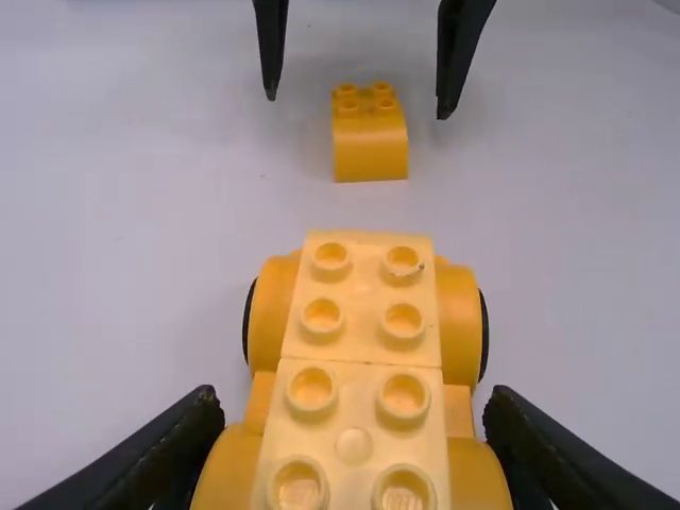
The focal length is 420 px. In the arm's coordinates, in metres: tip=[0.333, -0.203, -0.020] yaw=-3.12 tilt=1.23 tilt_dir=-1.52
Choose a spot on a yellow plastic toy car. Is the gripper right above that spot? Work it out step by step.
Yellow plastic toy car: at (363, 292)
Where the gripper would land: (351, 409)
Gap right in the image ≈ 0.004 m
Gap up in the image ≈ 0.016 m
Image right, in the arm's axes = (cos(yaw), sin(yaw)) = (cos(-3.12), sin(-3.12)) = (-1.000, -0.022)
Image up, in the arm's axes = (-sin(yaw), cos(yaw)) = (0.022, -1.000)
Move = gap right * image right + gap up * image up = 0.004 * (-1.000, -0.022) + 0.016 * (0.022, -1.000) = (-0.004, -0.016) m
Target = tip + move = (0.333, -0.203) + (-0.004, -0.016) = (0.329, -0.219) m
Distance to move = sqrt((-0.004)^2 + (-0.016)^2) = 0.016 m
Lined up (within 0.02 m)? 0.016 < 0.02, so yes
